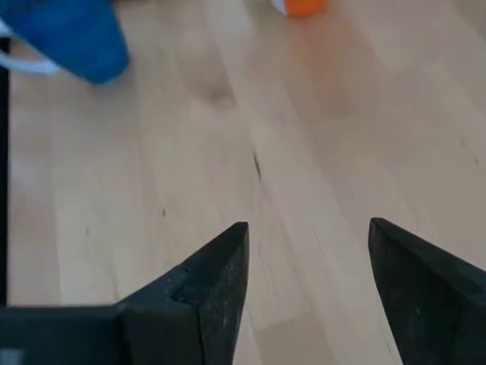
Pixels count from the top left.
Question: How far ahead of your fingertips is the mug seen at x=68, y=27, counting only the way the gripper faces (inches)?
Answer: 8.1 in

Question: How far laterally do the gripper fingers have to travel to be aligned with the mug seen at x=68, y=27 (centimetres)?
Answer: left by 18.5 cm

